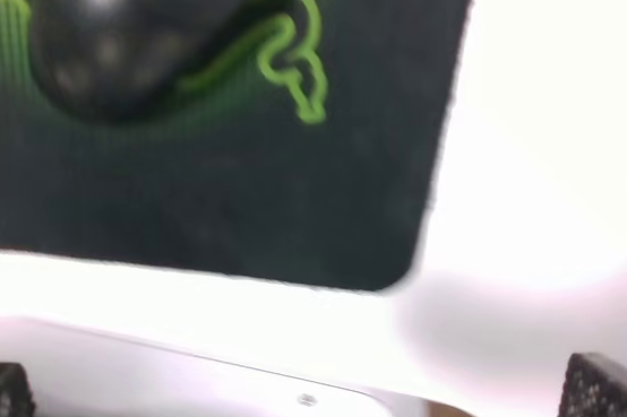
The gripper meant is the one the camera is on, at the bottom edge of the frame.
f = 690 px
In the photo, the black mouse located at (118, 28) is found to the left of the gripper.
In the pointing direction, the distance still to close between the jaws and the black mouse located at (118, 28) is 128 mm.
